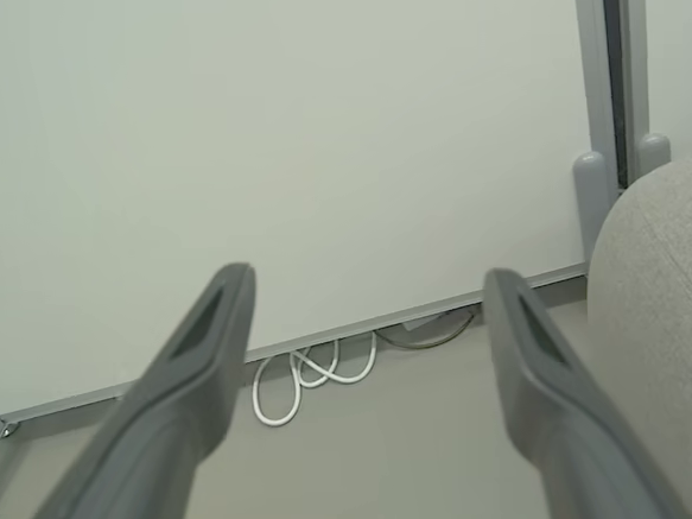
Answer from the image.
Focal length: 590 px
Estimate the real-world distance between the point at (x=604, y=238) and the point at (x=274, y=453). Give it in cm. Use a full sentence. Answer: As the crow flies, the point at (x=604, y=238) to the point at (x=274, y=453) is 52.0 centimetres.
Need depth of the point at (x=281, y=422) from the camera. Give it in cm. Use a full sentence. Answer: From the viewpoint of this photo, the point at (x=281, y=422) is 81.9 centimetres away.
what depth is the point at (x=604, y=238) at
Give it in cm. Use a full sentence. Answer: The distance between the lens and the point at (x=604, y=238) is 46.4 centimetres.
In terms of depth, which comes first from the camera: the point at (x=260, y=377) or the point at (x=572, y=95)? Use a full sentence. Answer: Comparing how far the point at (x=260, y=377) and the point at (x=572, y=95) are from the camera, the nearer is the point at (x=572, y=95).
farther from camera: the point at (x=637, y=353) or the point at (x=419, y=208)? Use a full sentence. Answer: Of the point at (x=637, y=353) and the point at (x=419, y=208), the one farther from the camera is the point at (x=419, y=208).
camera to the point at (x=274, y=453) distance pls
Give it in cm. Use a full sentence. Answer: The point at (x=274, y=453) appears at a camera distance of 78.2 centimetres.
